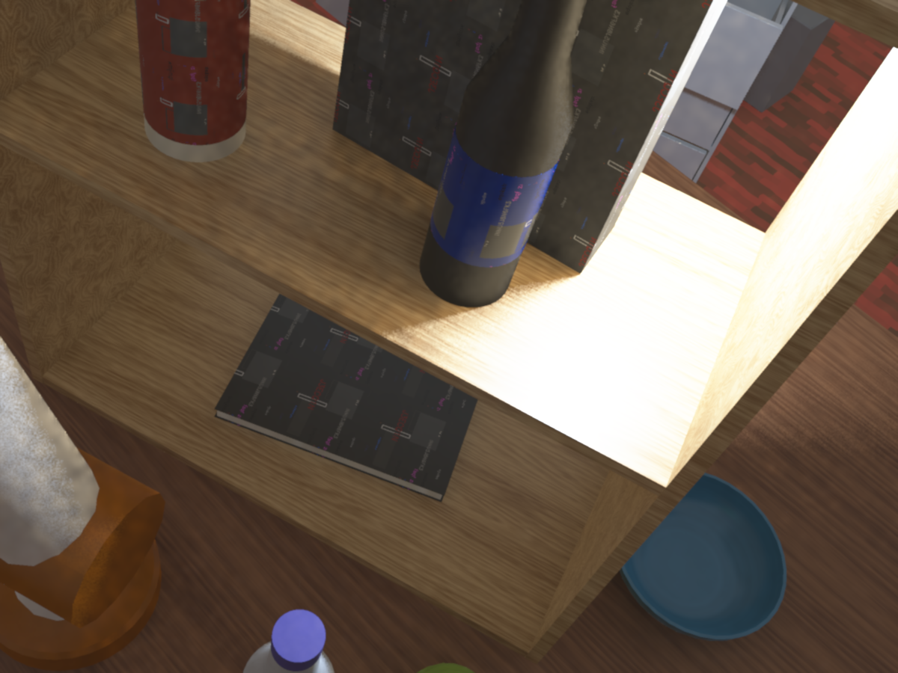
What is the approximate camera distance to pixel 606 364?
0.589m

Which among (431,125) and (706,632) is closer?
(431,125)

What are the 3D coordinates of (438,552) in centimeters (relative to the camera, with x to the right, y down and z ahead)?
(-0.9, 18.7, 81.9)

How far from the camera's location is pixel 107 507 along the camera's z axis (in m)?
0.618

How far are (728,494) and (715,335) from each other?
315 mm

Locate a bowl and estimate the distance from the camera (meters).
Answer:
(710,565), 0.873 meters

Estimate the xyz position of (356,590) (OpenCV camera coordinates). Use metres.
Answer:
(-0.078, 0.214, 0.797)

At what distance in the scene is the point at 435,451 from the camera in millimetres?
861

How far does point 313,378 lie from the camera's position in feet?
2.889

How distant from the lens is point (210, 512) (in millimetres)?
811

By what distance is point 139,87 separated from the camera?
0.651 m

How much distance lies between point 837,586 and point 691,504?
15.7cm

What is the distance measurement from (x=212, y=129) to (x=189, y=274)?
36.1 cm

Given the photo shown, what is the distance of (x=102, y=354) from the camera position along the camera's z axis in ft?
2.848

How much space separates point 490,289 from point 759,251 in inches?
8.51

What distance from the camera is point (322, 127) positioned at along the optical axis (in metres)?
0.664

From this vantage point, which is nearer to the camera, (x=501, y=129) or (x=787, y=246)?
(x=501, y=129)

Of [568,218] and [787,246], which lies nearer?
[787,246]
